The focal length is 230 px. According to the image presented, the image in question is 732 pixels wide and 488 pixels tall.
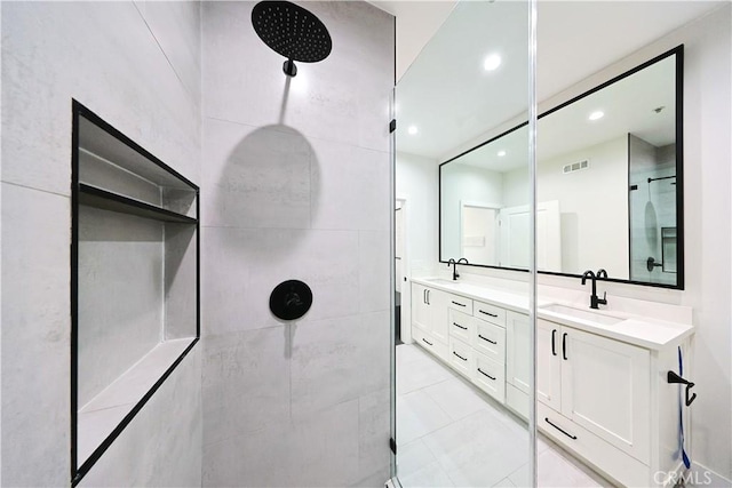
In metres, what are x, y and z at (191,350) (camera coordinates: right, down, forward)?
(-0.59, 0.36, 0.79)

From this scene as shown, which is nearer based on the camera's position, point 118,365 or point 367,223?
point 118,365

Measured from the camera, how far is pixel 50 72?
31 centimetres

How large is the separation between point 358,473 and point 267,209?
4.32ft

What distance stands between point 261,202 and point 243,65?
55 cm

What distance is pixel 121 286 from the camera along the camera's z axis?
1.89 ft

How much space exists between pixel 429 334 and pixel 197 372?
149 centimetres

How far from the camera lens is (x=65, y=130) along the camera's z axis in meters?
0.33

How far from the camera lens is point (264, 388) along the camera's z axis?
96 cm

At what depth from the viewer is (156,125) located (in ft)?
1.89

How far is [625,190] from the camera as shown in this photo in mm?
1635

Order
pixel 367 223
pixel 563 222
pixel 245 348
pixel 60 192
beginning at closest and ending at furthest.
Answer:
pixel 60 192, pixel 245 348, pixel 367 223, pixel 563 222

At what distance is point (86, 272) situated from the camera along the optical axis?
1.54 feet

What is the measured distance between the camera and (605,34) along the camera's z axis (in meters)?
1.46

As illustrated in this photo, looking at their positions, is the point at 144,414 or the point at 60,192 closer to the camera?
the point at 60,192

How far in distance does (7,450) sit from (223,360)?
2.40ft

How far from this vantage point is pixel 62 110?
327 millimetres

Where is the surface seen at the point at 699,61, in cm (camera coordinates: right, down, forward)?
(191, -105, 133)

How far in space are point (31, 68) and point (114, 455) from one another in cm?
63

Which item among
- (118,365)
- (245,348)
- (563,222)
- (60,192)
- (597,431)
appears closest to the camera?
(60,192)

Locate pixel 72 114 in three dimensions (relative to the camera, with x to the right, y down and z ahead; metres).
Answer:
(-0.43, -0.19, 0.34)

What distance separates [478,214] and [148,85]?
1.66 meters

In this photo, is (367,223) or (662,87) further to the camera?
(662,87)
